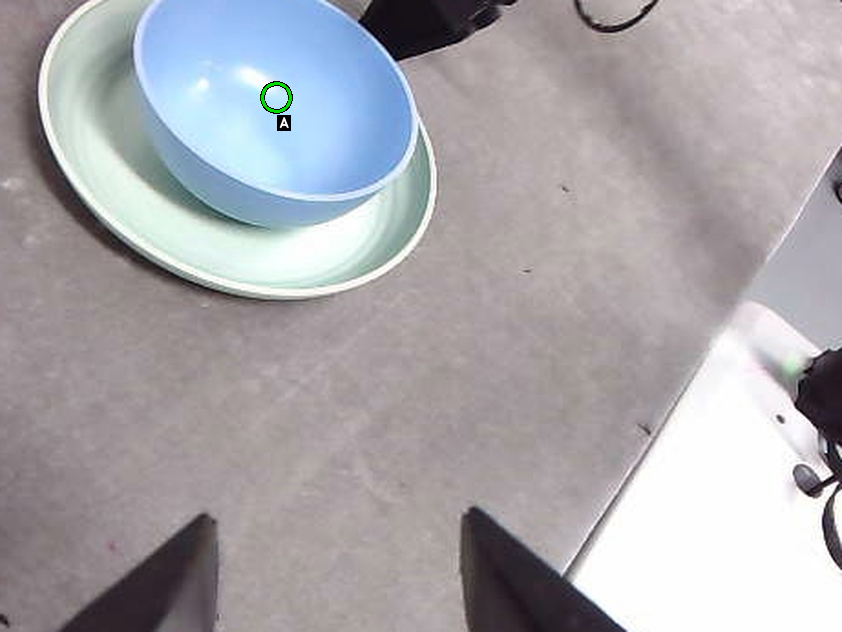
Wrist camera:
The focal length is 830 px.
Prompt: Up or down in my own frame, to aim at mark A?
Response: up

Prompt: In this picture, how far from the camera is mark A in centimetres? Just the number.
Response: 44.6

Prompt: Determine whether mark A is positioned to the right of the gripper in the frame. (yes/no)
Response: No.

